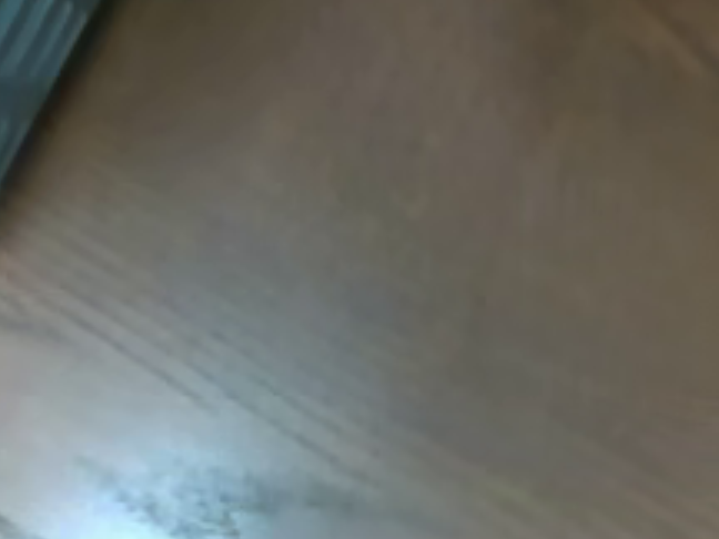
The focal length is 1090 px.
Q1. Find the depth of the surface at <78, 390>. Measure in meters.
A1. approx. 0.384 metres

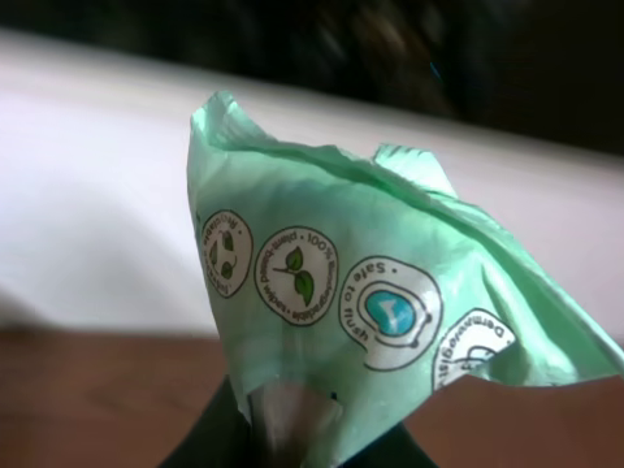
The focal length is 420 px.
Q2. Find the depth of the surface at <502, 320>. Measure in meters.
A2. approx. 0.072 metres

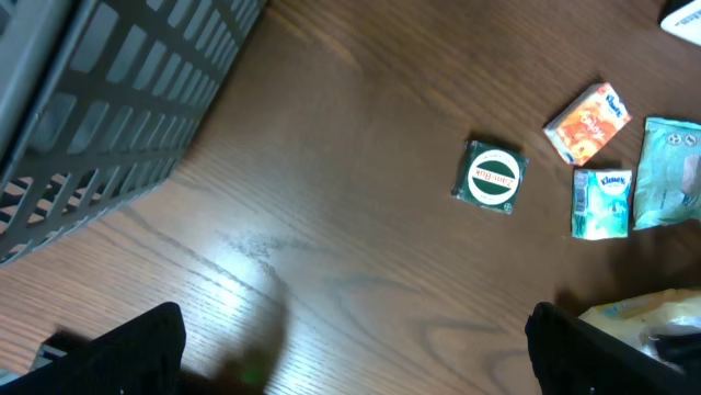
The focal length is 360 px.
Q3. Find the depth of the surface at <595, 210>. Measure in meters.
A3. approx. 0.384 metres

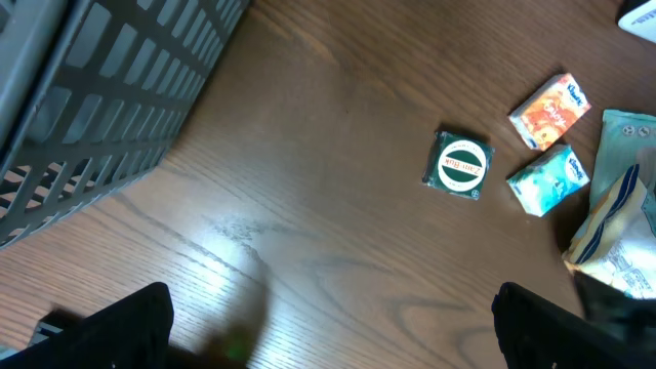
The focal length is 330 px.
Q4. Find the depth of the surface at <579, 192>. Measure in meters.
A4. approx. 0.408 metres

